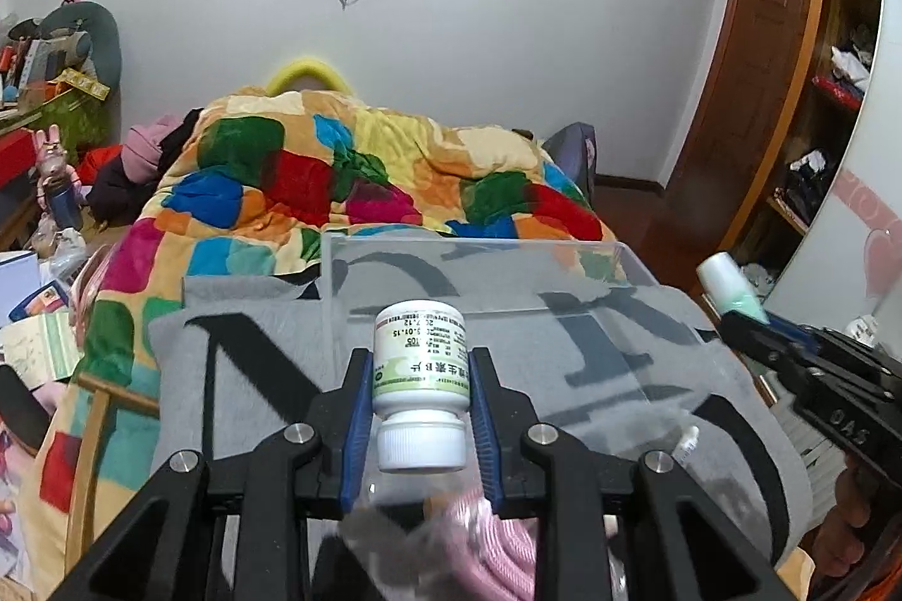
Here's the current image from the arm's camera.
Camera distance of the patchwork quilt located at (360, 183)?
73.7 cm
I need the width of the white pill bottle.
2.7 cm
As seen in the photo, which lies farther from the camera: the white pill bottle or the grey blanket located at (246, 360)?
the grey blanket
